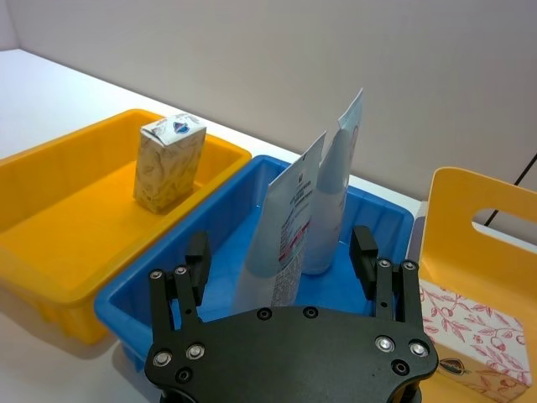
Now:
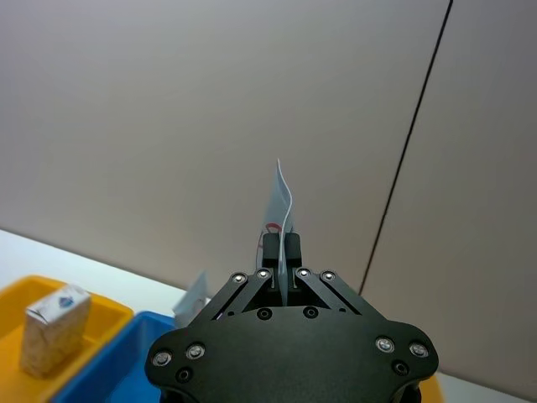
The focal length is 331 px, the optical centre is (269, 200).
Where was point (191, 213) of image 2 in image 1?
[312, 52]
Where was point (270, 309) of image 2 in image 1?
on the gripper
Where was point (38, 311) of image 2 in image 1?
[153, 132]
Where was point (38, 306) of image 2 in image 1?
[152, 126]
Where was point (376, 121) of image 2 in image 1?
out of view
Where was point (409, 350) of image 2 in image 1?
on the gripper
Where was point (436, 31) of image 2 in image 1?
out of view
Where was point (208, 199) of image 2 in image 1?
[338, 30]
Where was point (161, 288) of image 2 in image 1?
[265, 148]
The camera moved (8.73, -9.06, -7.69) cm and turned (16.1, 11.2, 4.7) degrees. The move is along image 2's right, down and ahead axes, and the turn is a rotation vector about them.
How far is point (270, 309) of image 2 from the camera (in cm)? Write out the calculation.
In image 1: it moves with the camera, so can't triangulate
Depth by eye: about 12.0 cm
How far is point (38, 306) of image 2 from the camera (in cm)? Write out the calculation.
In image 1: (152, 126)
Lens distortion: small
Corrected for the turn = (152, 126) rotated by (-16.1, -11.2, -4.7) degrees = (73, 231)
Disparity in y = 231 - 306 = -75 px
Pixels from centre = 231 - 200 = 31 px
Depth = (focal length * move down - pixels from centre * move ahead) / disparity = (331 * (-9.06) - 31 * (-7.69)) / (-75) = (-2998.86 - (-238.39)) / (-75) = -2760.47 / (-75) = 36.8 cm
